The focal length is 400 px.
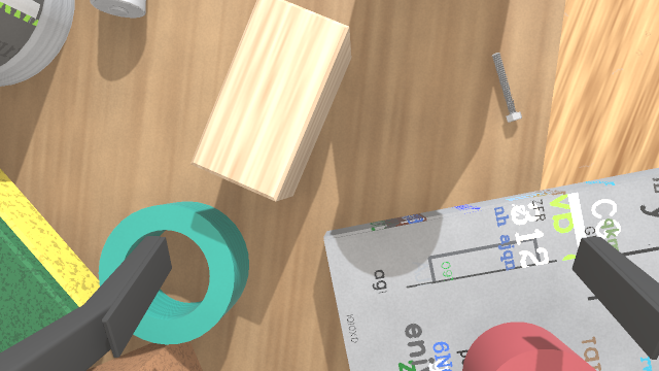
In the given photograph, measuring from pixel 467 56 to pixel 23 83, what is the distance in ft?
0.582

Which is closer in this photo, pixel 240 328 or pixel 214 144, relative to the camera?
pixel 214 144

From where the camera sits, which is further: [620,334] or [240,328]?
[240,328]

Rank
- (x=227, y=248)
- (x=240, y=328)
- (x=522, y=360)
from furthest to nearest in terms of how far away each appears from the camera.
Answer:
(x=240, y=328) → (x=227, y=248) → (x=522, y=360)

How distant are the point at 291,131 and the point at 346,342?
0.076 m

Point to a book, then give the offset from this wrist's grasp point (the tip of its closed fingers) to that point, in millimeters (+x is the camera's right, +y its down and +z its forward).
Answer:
(491, 275), offset (44, 13, 33)

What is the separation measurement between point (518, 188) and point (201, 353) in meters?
0.140

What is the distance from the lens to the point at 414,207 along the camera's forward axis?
0.153 meters

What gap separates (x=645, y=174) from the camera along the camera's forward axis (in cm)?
13.5

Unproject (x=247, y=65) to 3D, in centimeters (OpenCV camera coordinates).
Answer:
(-2.5, -3.6, 12.1)

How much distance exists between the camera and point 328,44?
4.70 inches

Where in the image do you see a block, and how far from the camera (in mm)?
(275, 99), 121 mm

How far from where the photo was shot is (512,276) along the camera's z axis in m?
0.135

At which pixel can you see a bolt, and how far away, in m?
[506, 89], 0.146 m

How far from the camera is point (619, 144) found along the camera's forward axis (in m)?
0.149

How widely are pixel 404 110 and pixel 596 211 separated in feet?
0.240

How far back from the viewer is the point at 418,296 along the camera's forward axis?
13.8 centimetres

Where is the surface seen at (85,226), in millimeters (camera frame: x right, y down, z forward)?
(-99, 17, 163)

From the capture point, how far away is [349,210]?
6.10 inches

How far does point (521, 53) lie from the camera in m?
0.148
